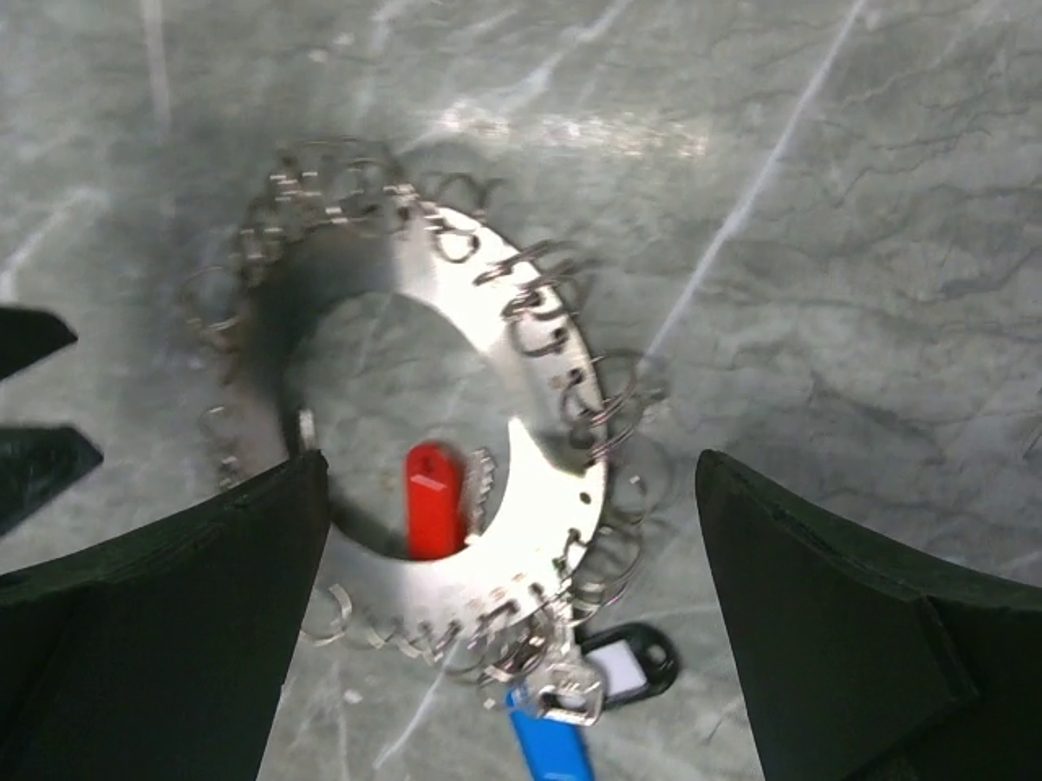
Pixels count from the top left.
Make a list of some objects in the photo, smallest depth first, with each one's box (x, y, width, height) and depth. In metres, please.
- black key tag: [580, 623, 101, 86], 0.185 m
- silver key: [523, 600, 83, 126], 0.198 m
- red key tag: [405, 443, 62, 118], 0.201 m
- metal ring with hooks: [230, 156, 377, 506], 0.222 m

